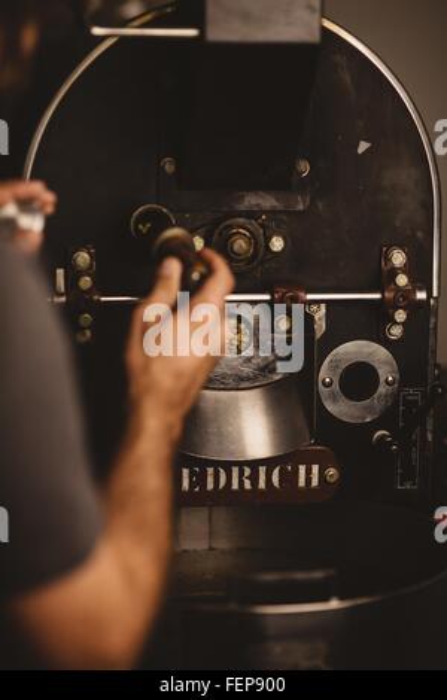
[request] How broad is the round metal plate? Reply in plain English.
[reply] The true width of the round metal plate is 0.11m.
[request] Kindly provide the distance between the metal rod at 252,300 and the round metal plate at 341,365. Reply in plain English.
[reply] Straight-line distance, the metal rod at 252,300 to the round metal plate at 341,365: 0.15m.
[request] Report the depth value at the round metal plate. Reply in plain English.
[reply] In this image, the depth of the round metal plate is roughly 1.95m.
